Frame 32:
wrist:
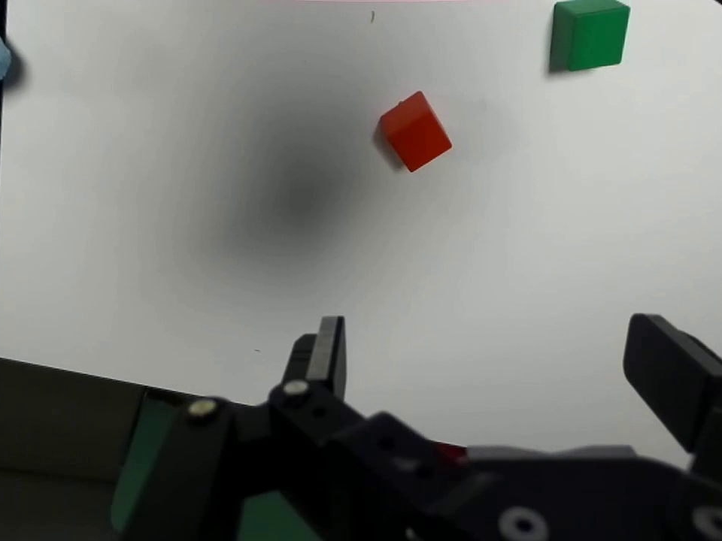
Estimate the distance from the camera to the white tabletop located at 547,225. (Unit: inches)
25.2in
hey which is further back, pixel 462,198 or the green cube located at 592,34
pixel 462,198
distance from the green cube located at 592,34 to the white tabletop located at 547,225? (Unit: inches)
9.6in
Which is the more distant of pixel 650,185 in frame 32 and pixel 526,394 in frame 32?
pixel 526,394 in frame 32
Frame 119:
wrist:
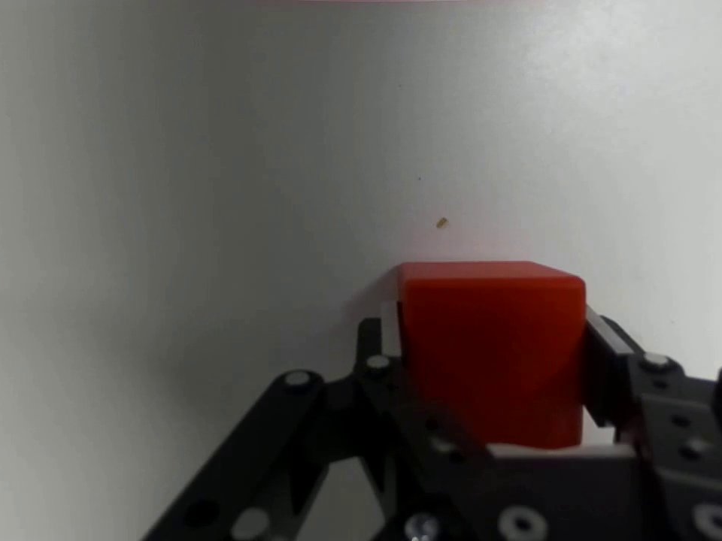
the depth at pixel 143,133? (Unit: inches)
7.6in
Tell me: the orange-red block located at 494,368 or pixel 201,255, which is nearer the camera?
the orange-red block located at 494,368
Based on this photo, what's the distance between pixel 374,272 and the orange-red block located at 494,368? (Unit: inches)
2.6in
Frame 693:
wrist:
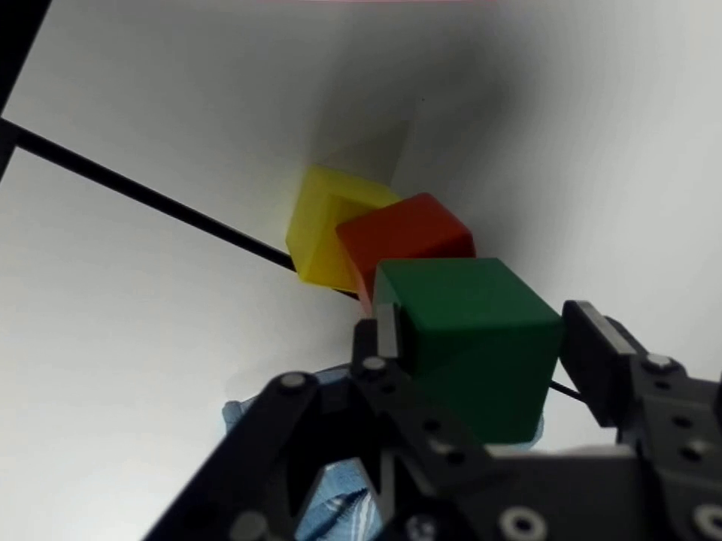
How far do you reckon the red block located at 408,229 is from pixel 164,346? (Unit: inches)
7.0in
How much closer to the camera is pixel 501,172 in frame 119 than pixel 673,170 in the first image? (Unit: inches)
16.5in
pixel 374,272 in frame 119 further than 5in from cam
yes
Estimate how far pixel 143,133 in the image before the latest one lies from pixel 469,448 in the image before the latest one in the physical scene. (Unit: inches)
6.5in
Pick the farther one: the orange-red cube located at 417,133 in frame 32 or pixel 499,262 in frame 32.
pixel 499,262 in frame 32
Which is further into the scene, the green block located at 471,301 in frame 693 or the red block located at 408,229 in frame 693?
the red block
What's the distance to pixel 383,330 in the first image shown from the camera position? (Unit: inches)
29.0in
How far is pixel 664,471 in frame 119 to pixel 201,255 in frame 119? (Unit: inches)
6.6in
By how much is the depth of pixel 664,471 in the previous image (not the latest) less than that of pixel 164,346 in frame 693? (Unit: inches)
9.3in
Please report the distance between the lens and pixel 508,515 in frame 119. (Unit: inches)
2.8in
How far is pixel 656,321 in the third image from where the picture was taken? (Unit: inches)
16.8in
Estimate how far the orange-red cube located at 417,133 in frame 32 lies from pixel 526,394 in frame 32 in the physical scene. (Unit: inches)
21.4in
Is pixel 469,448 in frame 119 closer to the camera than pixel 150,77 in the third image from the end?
yes
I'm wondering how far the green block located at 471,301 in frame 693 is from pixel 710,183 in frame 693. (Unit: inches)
12.2in
